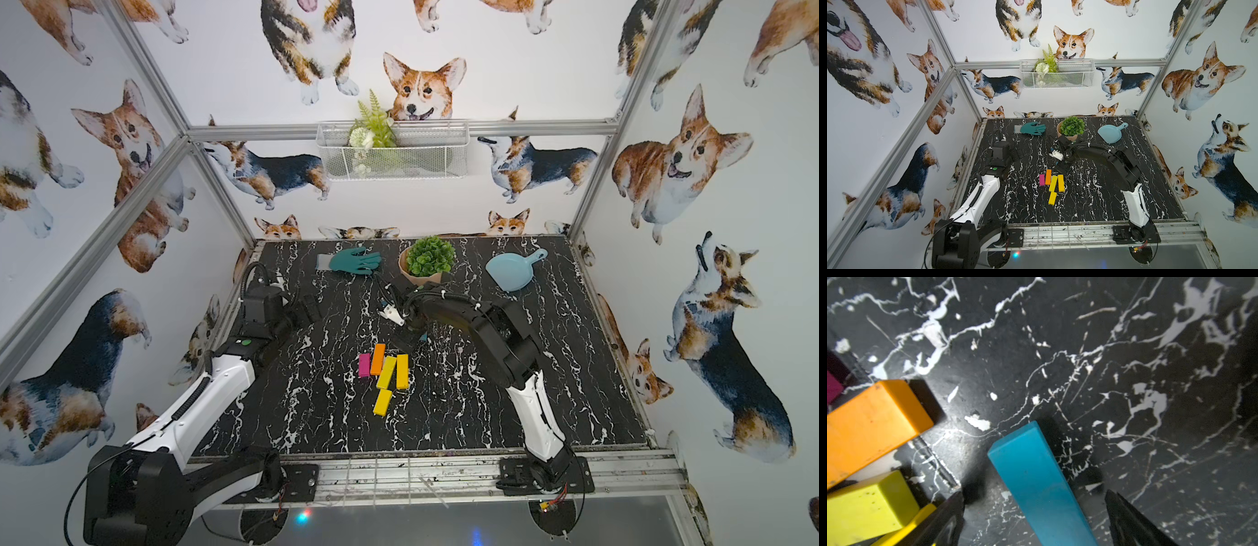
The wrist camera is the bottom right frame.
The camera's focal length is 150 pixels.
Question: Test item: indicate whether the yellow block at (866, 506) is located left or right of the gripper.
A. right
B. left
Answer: B. left

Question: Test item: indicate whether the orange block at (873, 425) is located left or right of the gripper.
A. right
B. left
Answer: B. left

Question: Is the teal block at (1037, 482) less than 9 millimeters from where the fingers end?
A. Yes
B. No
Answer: B. No

